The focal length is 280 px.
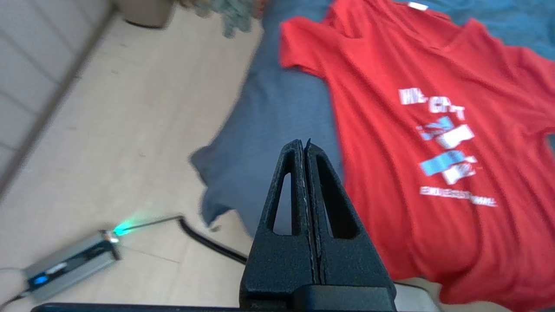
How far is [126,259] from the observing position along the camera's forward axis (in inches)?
34.90

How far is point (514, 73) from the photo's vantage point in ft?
1.585

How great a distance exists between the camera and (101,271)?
863 millimetres

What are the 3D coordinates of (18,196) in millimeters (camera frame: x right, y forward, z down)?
(-860, 921, 125)

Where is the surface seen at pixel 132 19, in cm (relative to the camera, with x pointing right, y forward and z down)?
(-58.4, 112.4, -56.5)

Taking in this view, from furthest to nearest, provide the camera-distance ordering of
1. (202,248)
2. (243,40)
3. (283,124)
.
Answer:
(243,40) → (202,248) → (283,124)

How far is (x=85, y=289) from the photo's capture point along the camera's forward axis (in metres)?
0.840

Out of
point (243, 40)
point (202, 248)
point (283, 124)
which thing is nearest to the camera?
point (283, 124)

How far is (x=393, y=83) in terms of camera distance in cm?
44.8

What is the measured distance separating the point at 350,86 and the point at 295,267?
401 mm

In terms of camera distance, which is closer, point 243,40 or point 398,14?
point 398,14

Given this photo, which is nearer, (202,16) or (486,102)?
(486,102)

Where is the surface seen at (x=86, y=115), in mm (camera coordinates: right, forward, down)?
(-714, 1040, -163)

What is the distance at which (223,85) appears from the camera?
115.0cm

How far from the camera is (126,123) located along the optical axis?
1.042 m

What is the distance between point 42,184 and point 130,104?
1.313 feet

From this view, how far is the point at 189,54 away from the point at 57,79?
0.483 m

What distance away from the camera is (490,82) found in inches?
18.44

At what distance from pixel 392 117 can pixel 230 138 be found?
0.836 feet

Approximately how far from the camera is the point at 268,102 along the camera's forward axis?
43.8cm

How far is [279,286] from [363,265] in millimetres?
23

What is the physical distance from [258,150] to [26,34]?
91.9cm

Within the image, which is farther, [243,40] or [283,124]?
[243,40]
